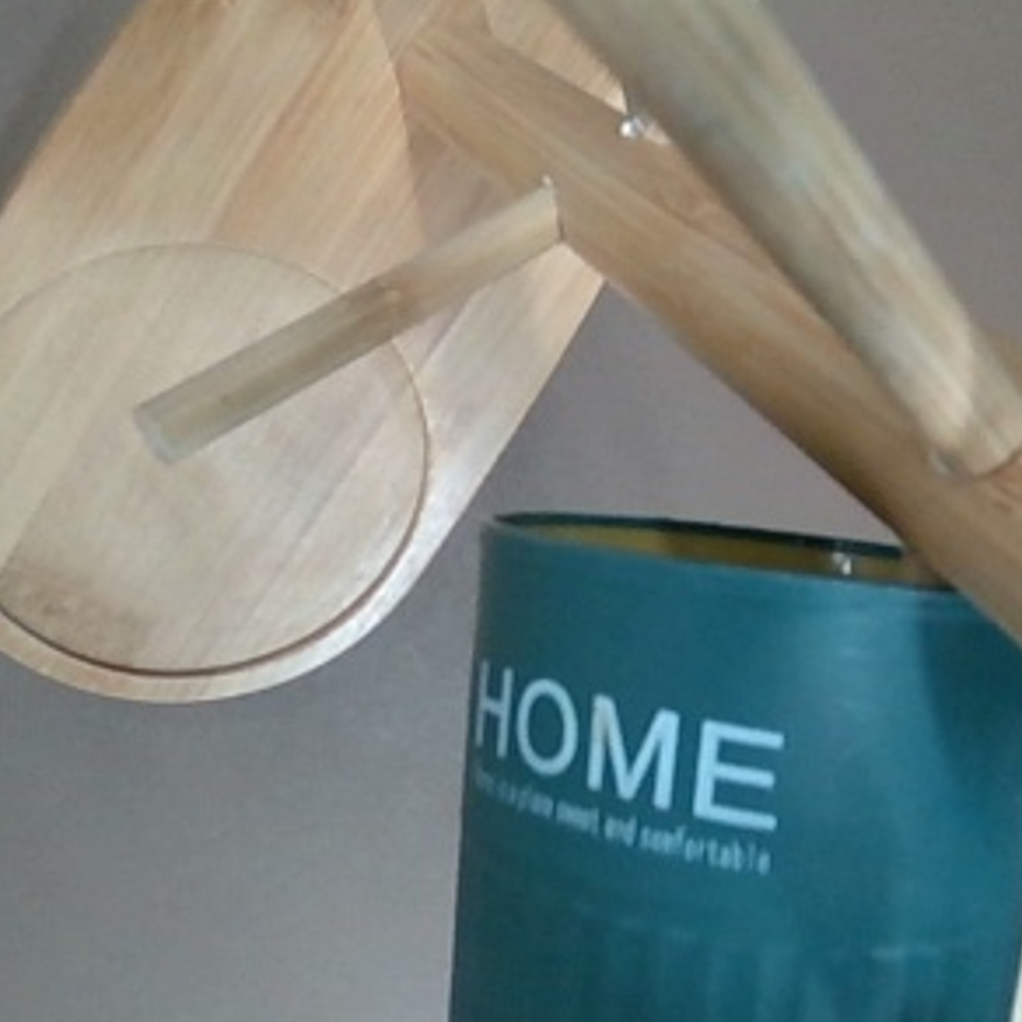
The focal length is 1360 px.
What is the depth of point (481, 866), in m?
0.172
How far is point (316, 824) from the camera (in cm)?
42.9
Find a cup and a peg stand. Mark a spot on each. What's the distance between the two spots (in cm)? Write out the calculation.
Cup: pixel (726, 967), depth ≈ 15.3 cm
Peg stand: pixel (187, 421), depth ≈ 19.9 cm
Offset in the image plane ≈ 10.2 cm
Depth offset = 19.9 - 15.3 = 4.6 cm
Straight-line distance = √(offset in the image plane² + depth offset²) = √(10.2² + 4.6²) = 11.2 cm
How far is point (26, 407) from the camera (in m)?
0.322
